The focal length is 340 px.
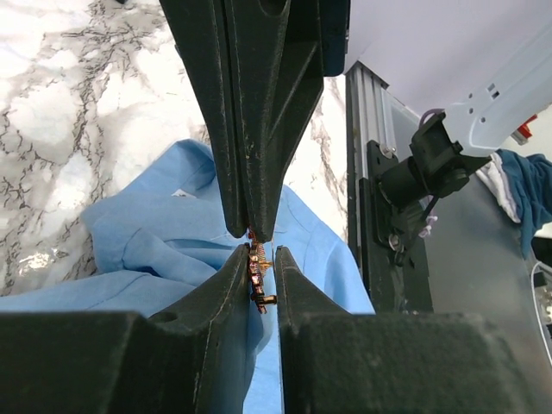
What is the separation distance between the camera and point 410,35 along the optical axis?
24.75 inches

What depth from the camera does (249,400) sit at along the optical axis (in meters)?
0.250

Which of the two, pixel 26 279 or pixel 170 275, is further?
pixel 26 279

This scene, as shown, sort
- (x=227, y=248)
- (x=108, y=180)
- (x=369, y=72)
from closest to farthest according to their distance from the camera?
(x=227, y=248) < (x=108, y=180) < (x=369, y=72)

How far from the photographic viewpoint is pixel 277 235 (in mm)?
349

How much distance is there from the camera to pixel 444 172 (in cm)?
41.6

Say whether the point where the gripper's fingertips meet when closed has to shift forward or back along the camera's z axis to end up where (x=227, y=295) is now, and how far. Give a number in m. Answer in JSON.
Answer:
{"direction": "back", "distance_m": 0.059}

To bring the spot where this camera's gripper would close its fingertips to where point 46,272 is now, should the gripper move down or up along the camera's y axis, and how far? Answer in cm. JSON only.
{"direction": "down", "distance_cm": 2.2}

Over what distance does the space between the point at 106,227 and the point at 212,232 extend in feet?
0.204

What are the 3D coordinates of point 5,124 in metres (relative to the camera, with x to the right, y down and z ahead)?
(-0.202, -0.064, 0.248)

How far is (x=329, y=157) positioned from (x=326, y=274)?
0.623ft

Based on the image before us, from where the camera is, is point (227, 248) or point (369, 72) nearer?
point (227, 248)

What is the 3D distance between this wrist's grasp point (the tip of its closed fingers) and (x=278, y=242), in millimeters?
197

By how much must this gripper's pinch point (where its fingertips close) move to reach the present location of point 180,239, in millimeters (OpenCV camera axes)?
(-52, -2, 51)

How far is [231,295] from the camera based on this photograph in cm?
9.1

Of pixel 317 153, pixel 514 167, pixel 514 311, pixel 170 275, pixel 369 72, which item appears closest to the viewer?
pixel 170 275

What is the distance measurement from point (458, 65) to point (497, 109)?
1.268 feet

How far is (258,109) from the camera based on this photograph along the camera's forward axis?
4.16 inches

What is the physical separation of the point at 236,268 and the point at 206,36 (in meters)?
0.072

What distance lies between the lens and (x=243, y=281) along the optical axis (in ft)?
0.353

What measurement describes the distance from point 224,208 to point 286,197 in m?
0.248

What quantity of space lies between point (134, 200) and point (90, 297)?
91mm

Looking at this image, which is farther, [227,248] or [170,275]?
[227,248]

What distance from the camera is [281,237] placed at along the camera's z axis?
35.2 centimetres

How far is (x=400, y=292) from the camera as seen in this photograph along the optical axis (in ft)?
1.435

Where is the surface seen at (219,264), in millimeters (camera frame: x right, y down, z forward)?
(-34, 31, 196)

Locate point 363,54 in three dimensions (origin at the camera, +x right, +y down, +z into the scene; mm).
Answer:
(171, -313, 671)
